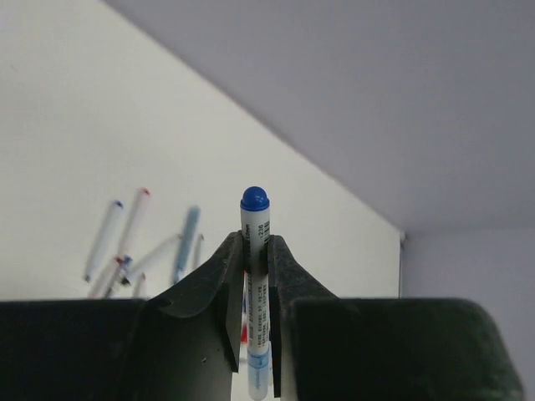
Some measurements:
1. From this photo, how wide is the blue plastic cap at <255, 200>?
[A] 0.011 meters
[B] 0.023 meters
A
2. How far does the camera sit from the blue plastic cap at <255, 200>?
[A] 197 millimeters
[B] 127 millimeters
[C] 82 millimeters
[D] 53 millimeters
B
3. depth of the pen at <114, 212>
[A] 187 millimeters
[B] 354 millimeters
B
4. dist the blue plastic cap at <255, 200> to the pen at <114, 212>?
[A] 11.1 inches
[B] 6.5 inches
A
